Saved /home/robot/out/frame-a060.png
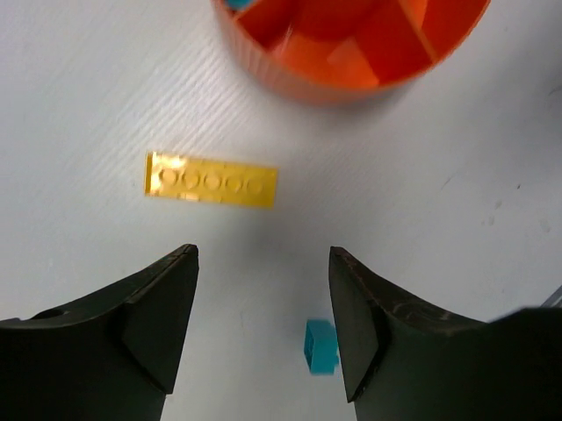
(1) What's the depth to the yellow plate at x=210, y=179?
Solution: 25.7 cm
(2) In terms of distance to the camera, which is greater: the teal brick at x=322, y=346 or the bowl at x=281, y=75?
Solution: the teal brick
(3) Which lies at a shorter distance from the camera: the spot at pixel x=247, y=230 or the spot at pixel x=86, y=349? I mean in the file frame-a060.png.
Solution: the spot at pixel x=86, y=349
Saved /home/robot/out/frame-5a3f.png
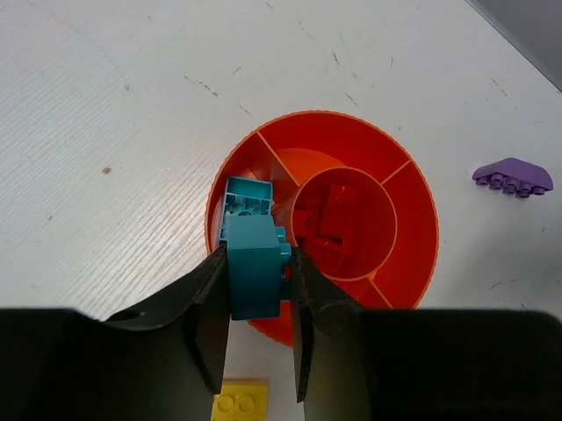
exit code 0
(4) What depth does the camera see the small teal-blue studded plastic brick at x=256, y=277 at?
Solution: 13.1 cm
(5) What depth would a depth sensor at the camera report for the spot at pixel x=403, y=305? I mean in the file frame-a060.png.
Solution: 8.3 cm
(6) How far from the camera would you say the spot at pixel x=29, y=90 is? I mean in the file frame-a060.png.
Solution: 23.9 cm
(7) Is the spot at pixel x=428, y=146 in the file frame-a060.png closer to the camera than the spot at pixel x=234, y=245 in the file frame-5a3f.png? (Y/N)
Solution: N
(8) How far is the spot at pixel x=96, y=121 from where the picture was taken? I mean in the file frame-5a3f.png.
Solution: 28.2 cm
